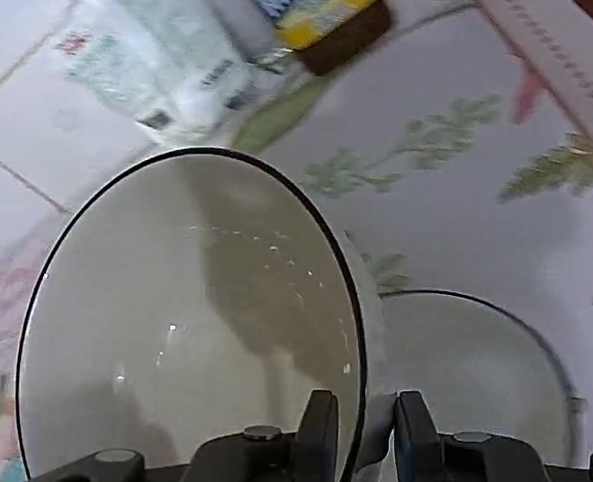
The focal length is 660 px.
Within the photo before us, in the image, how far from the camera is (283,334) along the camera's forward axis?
18.4 cm

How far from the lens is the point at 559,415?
0.874ft

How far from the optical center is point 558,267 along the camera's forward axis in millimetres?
306

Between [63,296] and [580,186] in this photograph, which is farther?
[580,186]

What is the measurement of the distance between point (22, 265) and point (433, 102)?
1.302ft

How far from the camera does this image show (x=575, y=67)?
1.172 ft

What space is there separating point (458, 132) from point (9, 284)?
425 mm

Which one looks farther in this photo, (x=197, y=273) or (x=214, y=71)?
(x=214, y=71)

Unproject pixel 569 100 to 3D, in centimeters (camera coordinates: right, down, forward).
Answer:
(15.2, -8.0, 34.9)

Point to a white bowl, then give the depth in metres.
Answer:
[480, 364], 0.290 metres

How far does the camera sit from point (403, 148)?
1.305 feet

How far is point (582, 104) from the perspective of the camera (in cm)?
34.2

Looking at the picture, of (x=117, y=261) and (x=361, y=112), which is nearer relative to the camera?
(x=117, y=261)

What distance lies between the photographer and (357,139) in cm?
42.3

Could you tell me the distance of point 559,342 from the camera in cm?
28.7

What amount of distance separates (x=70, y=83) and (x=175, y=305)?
362 mm

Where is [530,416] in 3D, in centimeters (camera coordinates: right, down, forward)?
(10.1, 7.7, 27.1)

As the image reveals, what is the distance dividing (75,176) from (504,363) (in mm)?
417
